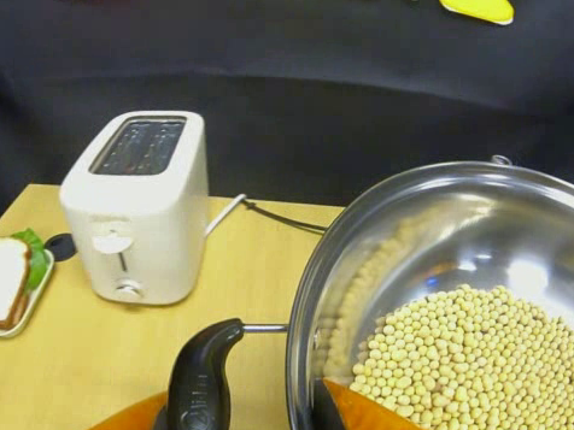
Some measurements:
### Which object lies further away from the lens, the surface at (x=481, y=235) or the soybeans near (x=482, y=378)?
the surface at (x=481, y=235)

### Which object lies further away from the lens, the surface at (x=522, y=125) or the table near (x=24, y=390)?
the surface at (x=522, y=125)

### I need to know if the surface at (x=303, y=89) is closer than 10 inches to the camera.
no

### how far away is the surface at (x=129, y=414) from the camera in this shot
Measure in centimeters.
10.8 centimeters

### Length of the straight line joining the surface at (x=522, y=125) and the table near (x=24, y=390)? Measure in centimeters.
84.2 centimeters

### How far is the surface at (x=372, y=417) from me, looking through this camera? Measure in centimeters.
11.0 centimeters

